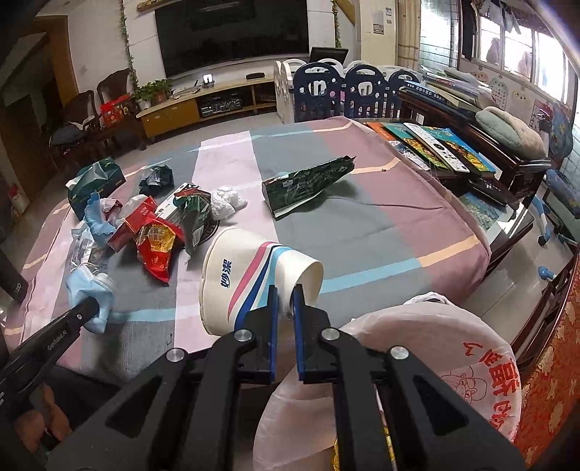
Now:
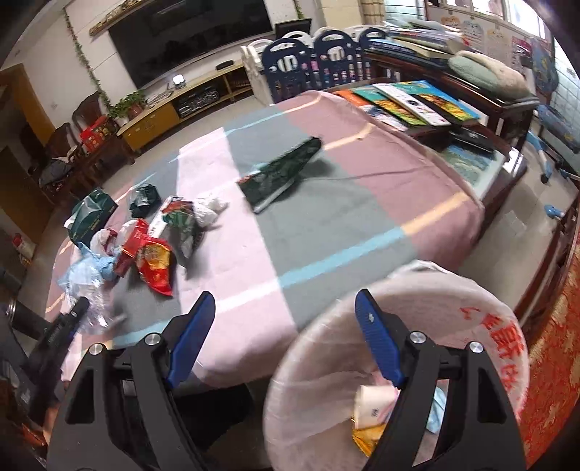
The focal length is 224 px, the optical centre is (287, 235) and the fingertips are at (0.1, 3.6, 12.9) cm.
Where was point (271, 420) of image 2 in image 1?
[263, 437]
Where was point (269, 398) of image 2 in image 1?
[266, 413]
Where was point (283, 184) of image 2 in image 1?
[308, 196]
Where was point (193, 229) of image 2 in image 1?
[206, 219]
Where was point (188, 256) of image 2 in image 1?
[195, 246]
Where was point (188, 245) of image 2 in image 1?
[198, 235]
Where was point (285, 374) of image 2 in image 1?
[287, 389]
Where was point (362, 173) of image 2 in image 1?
[385, 202]
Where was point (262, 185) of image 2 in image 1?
[288, 191]
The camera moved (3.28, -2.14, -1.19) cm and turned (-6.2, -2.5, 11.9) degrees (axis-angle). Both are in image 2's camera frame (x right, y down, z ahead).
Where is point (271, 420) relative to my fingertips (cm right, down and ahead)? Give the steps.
Match in image 1: (263, 437)
Lens distortion: too large to triangulate
Depth by eye ≈ 15.0 cm
Right of the camera ≈ -1.4 cm
Down from the camera ≈ 16.7 cm
From the fingertips = (right, down, depth) − fingertips = (-1.4, 16.7, 15.0) − (0.1, 3.6, 12.9) = (-1.5, 13.1, 2.1) cm
Between the fingers? no
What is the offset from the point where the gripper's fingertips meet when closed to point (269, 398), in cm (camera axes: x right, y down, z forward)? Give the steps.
Match in image 1: (266, 413)
Lens distortion: too large to triangulate
Depth by eye ≈ 16.5 cm
Right of the camera ≈ -1.6 cm
Down from the camera ≈ 15.0 cm
From the fingertips = (right, down, depth) − fingertips = (-1.6, 15.0, 16.5) − (0.1, 3.6, 12.9) = (-1.7, 11.4, 3.6) cm
Between the fingers? no
